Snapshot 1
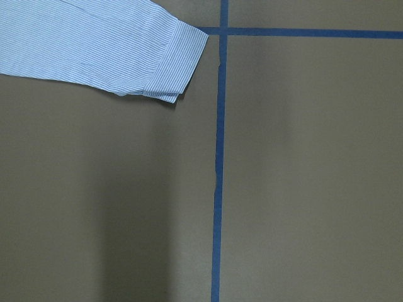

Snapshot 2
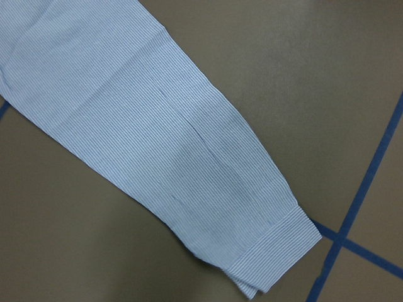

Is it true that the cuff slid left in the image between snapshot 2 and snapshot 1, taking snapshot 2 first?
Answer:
Yes.
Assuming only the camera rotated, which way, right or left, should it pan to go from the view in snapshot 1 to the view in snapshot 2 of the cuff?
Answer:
Left.
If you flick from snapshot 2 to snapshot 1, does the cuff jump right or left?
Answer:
Left.
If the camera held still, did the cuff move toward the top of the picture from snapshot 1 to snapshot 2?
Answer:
No.
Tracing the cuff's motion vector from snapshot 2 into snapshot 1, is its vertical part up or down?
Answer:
Up.
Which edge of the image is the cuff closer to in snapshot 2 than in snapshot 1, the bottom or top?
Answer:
Bottom.
